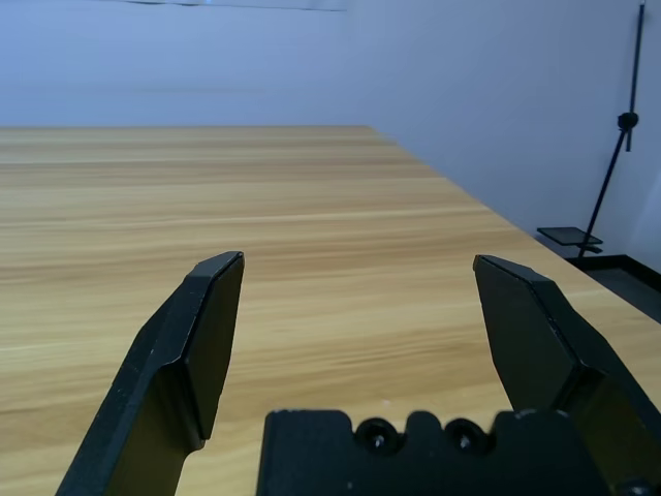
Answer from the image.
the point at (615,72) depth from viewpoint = 1.21 m.
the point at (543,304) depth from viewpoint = 0.10 m.
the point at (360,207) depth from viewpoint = 0.45 m.
